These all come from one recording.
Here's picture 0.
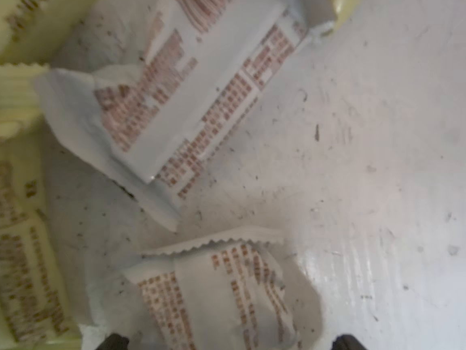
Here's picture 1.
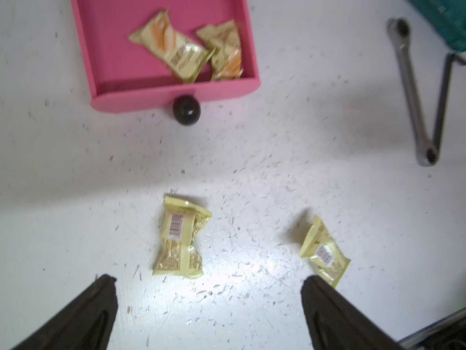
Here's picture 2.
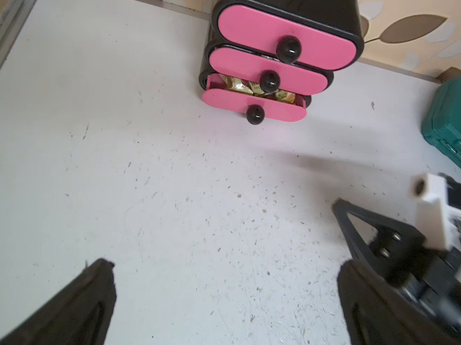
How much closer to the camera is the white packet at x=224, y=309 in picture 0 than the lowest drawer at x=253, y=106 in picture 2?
30.0 centimeters
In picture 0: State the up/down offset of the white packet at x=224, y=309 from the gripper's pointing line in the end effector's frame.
up by 2.1 centimeters
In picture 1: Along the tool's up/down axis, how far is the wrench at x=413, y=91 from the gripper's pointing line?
up by 5.7 centimeters
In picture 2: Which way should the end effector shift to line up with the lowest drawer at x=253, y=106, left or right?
right
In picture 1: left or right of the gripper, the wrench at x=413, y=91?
right
